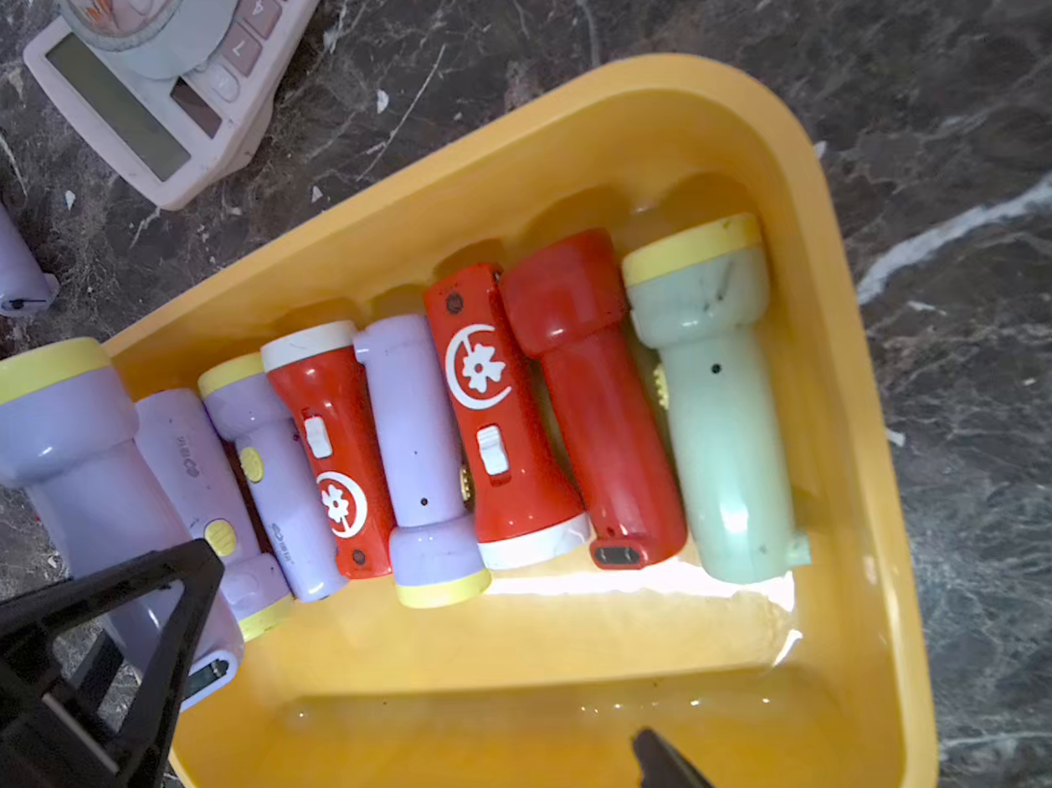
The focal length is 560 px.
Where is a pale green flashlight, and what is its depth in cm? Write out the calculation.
Position in the image: (714, 420)
Opposite edges: (688, 229), (747, 583)
Size in pixels = sqrt((747 - 688)**2 + (583 - 229)**2) = 359 px
Real size ~ 11.8 cm
Distance = focal length * real size / size in pixels = 560 * 11.8 / 359 = 18.4 cm
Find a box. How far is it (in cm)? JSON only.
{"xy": [529, 749], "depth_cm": 26.8}
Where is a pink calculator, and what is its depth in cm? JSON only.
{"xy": [146, 115], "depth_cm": 29.4}
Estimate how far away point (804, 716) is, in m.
0.23
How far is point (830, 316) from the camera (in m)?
0.16
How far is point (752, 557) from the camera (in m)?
0.20
